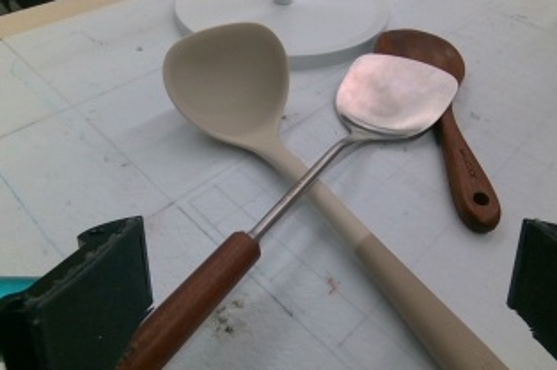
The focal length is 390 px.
For the quickest grab of the handle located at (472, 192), should the gripper parked at the left or right edge of the picture be used?
=> right
Could the gripper sweep through the whole left half of the photo and hit the handle?
=> no
Which way should the camera turn, right or left, for the ladle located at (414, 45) to leave the frame before whatever is at the centre of the current view does?
=> left
